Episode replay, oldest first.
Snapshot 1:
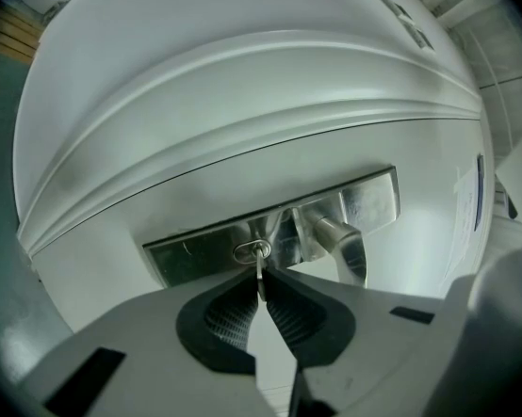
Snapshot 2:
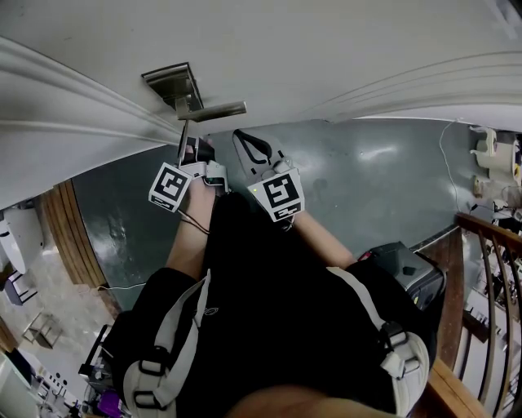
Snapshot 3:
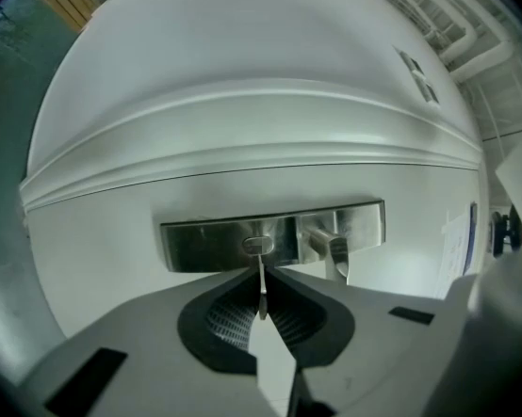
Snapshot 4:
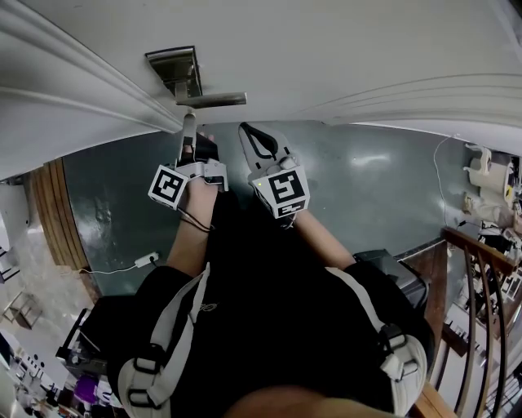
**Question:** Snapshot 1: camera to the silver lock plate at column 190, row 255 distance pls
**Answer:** 134 millimetres

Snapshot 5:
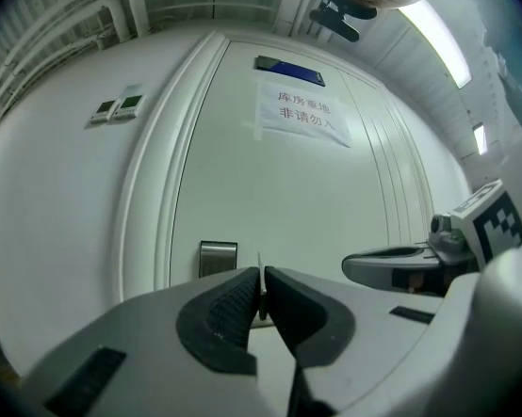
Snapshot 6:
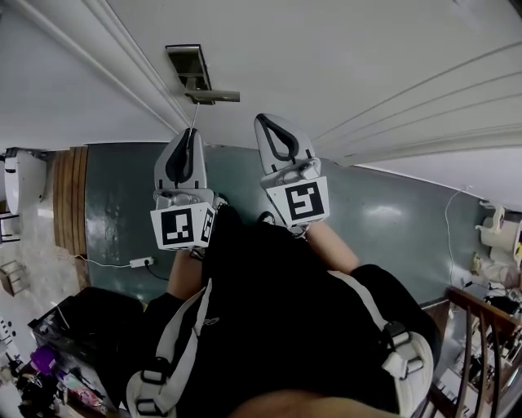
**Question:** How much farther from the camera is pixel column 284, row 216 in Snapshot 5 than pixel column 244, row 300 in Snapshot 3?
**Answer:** 210 millimetres

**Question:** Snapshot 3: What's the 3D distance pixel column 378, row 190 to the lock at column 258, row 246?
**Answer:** 196 millimetres

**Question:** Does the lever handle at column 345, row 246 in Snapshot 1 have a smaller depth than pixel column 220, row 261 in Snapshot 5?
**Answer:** yep

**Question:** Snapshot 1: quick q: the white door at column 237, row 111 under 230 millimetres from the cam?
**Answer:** yep

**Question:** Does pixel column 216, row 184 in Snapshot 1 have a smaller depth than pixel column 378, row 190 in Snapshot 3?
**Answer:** yep

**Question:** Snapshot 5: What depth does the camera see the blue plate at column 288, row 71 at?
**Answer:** 396 millimetres

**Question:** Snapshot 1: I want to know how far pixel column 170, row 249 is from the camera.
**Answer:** 132 millimetres

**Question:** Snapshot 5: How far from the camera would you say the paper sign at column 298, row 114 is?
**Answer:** 356 millimetres

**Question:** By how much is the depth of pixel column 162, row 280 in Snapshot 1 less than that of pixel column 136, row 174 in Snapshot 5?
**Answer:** 82 millimetres

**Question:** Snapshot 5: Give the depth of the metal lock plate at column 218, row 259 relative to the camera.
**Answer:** 248 millimetres

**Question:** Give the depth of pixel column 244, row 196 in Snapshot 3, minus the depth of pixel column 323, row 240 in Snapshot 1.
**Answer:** 50 millimetres

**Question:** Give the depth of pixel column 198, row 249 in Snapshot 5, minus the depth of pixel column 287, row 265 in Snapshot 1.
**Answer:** 107 millimetres

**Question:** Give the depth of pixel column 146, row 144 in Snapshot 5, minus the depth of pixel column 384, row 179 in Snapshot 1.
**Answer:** 98 millimetres

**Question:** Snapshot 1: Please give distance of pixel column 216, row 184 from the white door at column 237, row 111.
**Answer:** 70 millimetres

